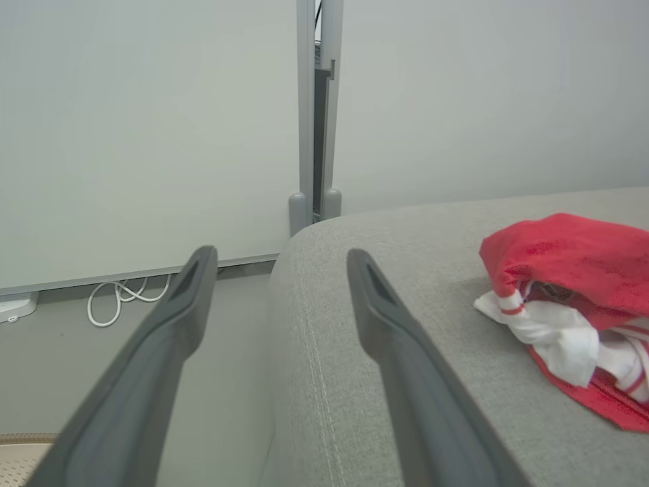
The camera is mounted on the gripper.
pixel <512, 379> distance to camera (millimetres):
243
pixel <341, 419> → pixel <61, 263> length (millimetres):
753
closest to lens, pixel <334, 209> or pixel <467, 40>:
pixel <467, 40>
